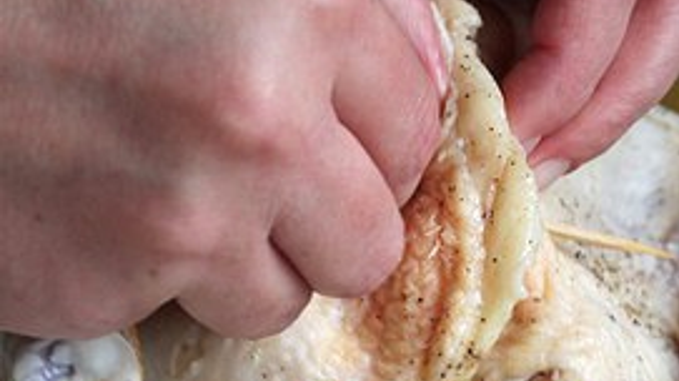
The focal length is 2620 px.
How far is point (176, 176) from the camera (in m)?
0.459
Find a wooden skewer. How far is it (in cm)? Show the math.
Pixel: (607, 241)
Edges: (547, 226), (672, 254)
Apparent size = sqrt((672 - 547)**2 + (254 - 226)**2) = 128 px
Real size ~ 2.8 cm
Depth = focal length * real size / apparent size = 2620 * 2.8 / 128 = 57.3 cm
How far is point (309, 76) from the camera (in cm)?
46.3
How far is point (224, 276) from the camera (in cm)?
48.0
